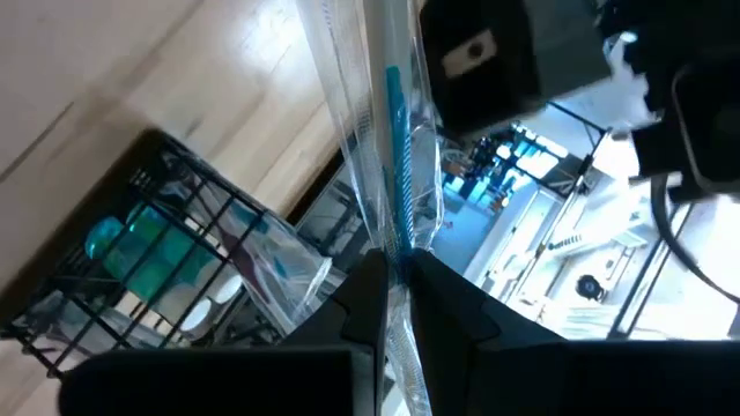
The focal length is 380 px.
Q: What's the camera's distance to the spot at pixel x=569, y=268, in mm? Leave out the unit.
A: 3620
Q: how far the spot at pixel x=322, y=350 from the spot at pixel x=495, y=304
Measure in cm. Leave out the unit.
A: 4.7
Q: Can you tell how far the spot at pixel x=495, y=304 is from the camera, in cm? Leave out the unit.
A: 7.2
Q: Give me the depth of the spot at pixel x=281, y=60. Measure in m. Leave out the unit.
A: 0.333
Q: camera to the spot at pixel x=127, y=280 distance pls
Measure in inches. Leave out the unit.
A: 9.1
